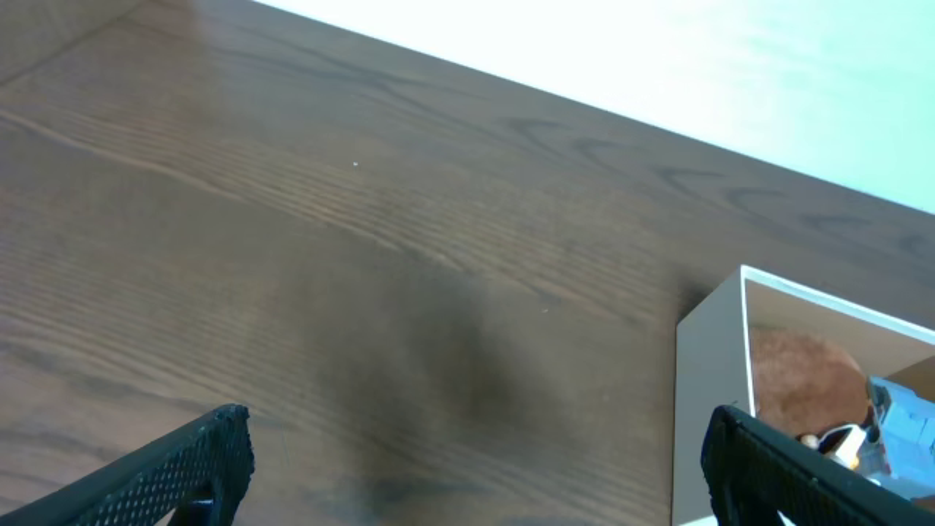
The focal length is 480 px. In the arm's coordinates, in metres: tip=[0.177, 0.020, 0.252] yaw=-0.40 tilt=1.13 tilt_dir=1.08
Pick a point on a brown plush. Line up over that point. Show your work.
Brown plush: at (810, 379)
Spot straight below the gripper: below the picture
Offset right in the picture ≈ 0.295 m
Offset up in the picture ≈ 0.119 m
Picture right, in the arm's axes = (cos(yaw), sin(yaw)) = (cos(-0.40), sin(-0.40)) = (0.921, -0.389)
Picture up, in the arm's axes = (-sin(yaw), cos(yaw)) = (0.389, 0.921)
Move = offset right × picture right + offset up × picture up = 0.295 × (0.921, -0.389) + 0.119 × (0.389, 0.921) = (0.318, -0.005) m
Target = tip + move = (0.177, 0.020) + (0.318, -0.005) = (0.495, 0.015) m
Distance to move = √(0.318² + (-0.005)²) = 0.318 m
Lined up before moving (within 0.02 m)? 0.318 ≥ 0.02, so no
